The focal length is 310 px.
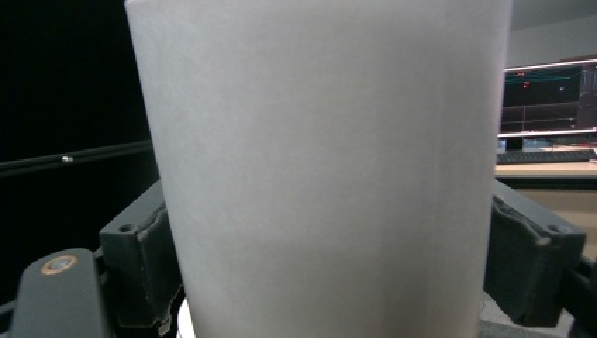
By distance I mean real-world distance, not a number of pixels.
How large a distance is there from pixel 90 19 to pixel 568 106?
2.066 metres

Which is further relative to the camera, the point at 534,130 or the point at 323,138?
the point at 534,130

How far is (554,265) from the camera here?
0.063 meters

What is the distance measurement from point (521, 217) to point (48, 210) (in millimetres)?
1194

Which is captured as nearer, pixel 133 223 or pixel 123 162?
pixel 133 223

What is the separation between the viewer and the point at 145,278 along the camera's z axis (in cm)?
6.7

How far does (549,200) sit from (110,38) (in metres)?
1.830

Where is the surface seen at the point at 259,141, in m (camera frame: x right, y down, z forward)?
(-0.006, -0.004, 0.046)

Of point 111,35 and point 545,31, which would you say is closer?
point 111,35

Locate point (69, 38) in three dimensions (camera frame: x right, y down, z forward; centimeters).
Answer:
(-73.0, -41.7, 97.4)

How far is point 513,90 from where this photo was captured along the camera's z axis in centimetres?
152.1

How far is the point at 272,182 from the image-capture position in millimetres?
47

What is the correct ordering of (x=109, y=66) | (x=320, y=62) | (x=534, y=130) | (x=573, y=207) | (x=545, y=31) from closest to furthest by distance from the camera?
(x=320, y=62) < (x=109, y=66) < (x=573, y=207) < (x=534, y=130) < (x=545, y=31)

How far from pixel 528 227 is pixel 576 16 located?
2.446 m

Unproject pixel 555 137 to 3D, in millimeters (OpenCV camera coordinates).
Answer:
(1282, -156, 1508)

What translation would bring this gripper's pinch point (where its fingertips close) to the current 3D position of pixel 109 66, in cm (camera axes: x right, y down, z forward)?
(-68.1, -37.0, 97.2)

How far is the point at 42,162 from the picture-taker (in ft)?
2.990

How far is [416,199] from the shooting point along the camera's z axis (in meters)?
0.048

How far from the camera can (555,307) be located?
67 millimetres

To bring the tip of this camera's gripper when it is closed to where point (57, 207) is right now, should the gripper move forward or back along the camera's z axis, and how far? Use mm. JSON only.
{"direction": "forward", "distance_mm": 839}

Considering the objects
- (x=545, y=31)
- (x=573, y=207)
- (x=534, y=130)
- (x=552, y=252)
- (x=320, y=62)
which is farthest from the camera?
(x=545, y=31)

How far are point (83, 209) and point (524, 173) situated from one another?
4.824 feet

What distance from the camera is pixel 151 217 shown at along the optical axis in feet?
0.232

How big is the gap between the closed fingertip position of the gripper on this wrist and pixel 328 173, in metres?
0.067

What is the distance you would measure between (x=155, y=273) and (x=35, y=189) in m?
1.118

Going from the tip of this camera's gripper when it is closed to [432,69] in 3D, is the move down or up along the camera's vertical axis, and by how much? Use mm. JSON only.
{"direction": "up", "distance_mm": 21}

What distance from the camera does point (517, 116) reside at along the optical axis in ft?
5.037
